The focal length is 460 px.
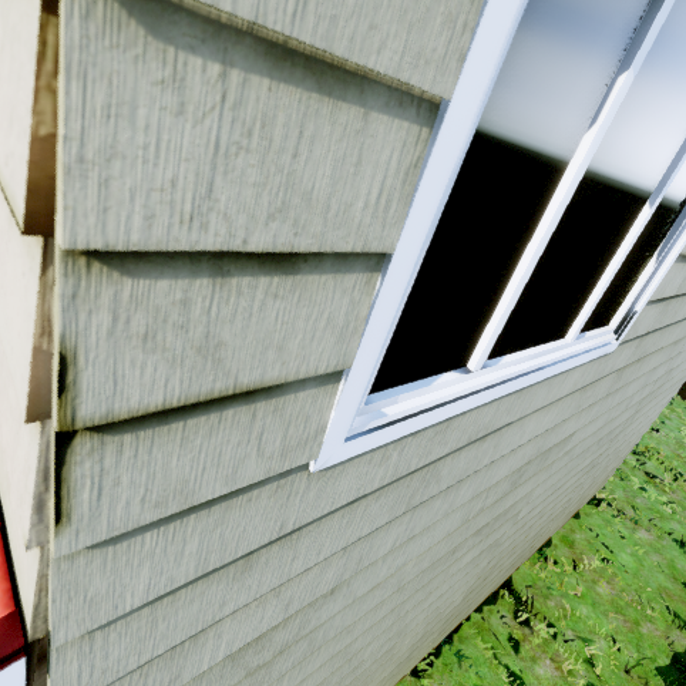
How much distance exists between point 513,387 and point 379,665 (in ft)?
8.21

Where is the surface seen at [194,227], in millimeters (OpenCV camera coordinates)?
(-174, -137, 529)

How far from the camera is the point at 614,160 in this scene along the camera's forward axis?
1.25 m

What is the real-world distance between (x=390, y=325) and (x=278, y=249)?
371mm

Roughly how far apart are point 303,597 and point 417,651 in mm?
3215

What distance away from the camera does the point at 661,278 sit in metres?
2.13

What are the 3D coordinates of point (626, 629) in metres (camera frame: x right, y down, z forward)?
(3.60, 3.61, 5.94)

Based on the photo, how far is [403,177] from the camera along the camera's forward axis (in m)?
0.70

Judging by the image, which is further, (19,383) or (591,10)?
(591,10)

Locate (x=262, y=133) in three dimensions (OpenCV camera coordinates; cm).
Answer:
(-9, -25, 52)

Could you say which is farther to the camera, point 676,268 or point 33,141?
point 676,268

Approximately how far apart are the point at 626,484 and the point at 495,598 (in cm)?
450

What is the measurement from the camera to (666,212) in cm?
183

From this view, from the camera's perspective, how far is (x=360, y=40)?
20.4 inches

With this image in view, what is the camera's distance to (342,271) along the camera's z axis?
2.46 feet

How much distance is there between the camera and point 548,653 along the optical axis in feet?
17.6

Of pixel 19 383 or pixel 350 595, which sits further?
pixel 350 595

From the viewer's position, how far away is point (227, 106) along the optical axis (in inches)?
18.9

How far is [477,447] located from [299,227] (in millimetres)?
1435

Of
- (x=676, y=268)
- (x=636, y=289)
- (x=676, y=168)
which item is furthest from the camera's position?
(x=676, y=268)

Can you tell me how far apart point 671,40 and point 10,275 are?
150 cm

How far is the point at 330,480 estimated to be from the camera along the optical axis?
3.77 ft

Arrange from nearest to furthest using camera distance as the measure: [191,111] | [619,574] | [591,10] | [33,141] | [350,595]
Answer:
[33,141]
[191,111]
[591,10]
[350,595]
[619,574]
